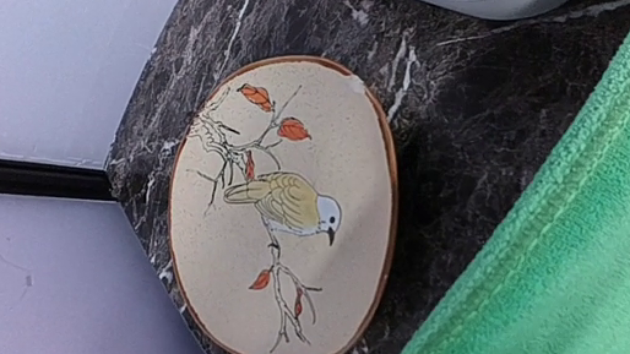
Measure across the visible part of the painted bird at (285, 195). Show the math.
Real span: about 3.6 cm
Opposite edges: (277, 229), (291, 173)
Apparent span = sqrt((291 - 277)^2 + (229 - 173)^2) = 58 px
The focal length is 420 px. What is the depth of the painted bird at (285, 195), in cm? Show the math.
Distance = focal length * real span / apparent span = 420 * 3.6 / 58 = 26.1 cm
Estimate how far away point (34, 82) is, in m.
0.347
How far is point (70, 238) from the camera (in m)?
0.389
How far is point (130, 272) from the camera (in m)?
0.410
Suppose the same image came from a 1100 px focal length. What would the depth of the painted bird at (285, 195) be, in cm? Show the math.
Distance = focal length * real span / apparent span = 1100 * 3.6 / 58 = 68.3 cm
